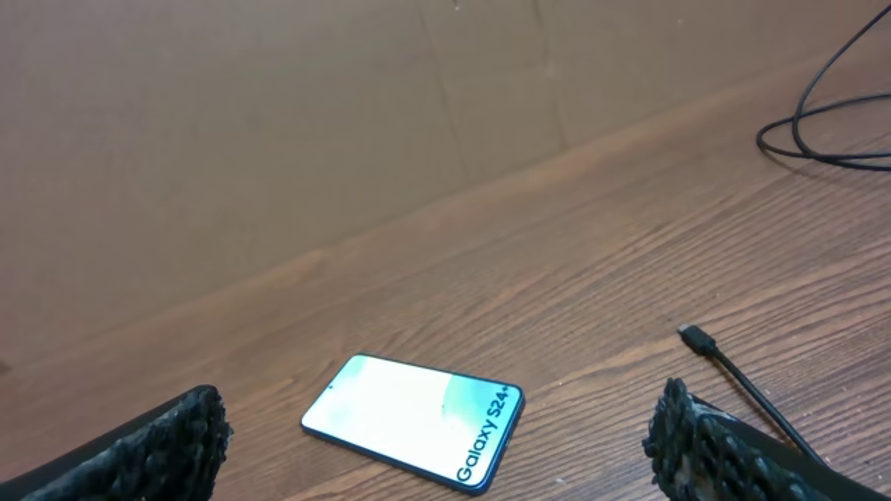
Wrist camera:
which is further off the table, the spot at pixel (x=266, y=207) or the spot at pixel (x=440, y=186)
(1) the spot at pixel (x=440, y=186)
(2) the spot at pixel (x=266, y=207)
(2) the spot at pixel (x=266, y=207)
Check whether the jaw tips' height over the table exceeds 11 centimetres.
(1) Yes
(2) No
(1) Yes
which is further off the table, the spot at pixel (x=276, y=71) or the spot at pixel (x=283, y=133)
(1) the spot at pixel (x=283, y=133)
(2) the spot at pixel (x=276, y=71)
(2) the spot at pixel (x=276, y=71)
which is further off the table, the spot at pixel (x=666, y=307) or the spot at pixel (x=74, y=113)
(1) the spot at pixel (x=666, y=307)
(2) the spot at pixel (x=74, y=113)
(2) the spot at pixel (x=74, y=113)
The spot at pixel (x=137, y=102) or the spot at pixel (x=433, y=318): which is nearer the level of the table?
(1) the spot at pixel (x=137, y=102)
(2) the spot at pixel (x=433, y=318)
(2) the spot at pixel (x=433, y=318)
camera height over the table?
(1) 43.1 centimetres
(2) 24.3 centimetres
(2) 24.3 centimetres
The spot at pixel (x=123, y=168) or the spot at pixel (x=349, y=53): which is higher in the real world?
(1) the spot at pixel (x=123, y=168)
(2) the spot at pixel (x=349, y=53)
(2) the spot at pixel (x=349, y=53)
